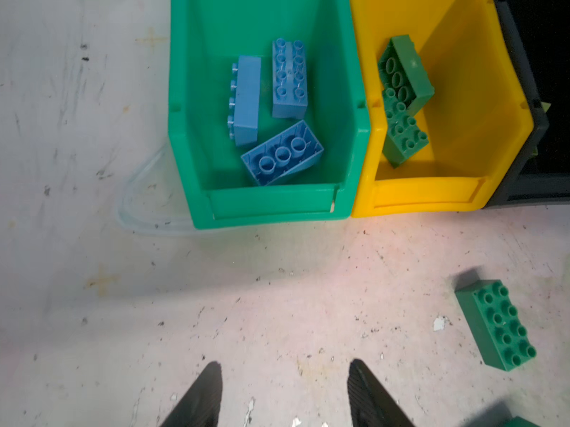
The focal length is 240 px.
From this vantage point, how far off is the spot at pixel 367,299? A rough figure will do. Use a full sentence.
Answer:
From the viewpoint of this photo, the spot at pixel 367,299 is 209 mm away.
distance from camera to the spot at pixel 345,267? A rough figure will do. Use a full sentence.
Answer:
The image puts the spot at pixel 345,267 at a depth of 213 mm.
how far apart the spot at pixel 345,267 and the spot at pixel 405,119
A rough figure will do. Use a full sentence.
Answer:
The spot at pixel 345,267 and the spot at pixel 405,119 sit about 140 mm from each other.
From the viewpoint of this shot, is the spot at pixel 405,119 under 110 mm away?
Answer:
no
